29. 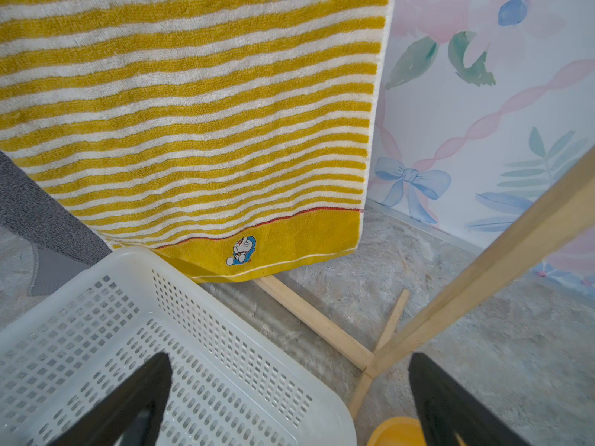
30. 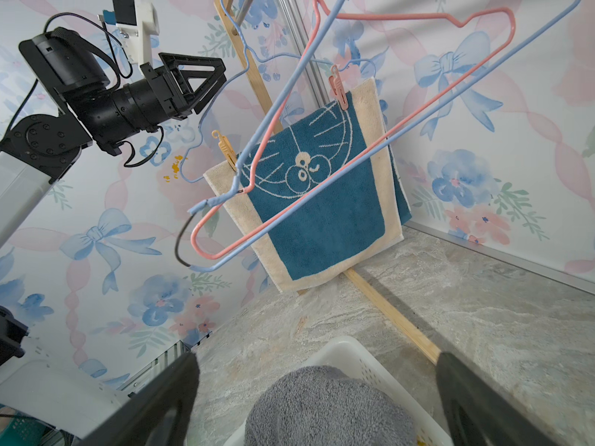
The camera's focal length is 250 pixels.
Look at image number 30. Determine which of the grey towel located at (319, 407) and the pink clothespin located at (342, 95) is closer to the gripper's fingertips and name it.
the grey towel
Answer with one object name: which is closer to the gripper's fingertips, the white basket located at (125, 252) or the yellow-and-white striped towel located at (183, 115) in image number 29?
the yellow-and-white striped towel
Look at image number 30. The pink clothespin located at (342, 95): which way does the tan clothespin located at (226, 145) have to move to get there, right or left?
right
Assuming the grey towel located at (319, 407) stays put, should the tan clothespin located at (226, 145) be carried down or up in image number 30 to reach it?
down
